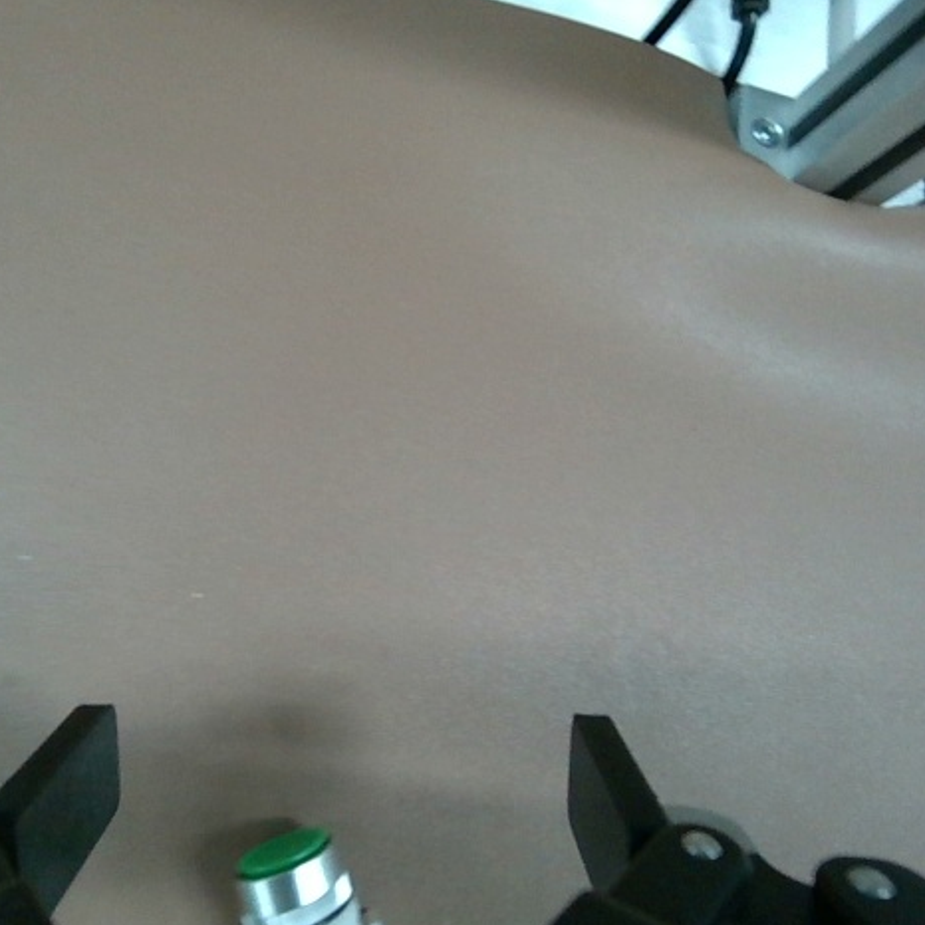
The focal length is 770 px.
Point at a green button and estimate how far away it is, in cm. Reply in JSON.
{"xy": [278, 856], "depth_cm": 19.4}
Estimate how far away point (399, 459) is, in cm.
23.9
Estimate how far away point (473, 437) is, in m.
0.245
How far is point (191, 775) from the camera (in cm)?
21.1
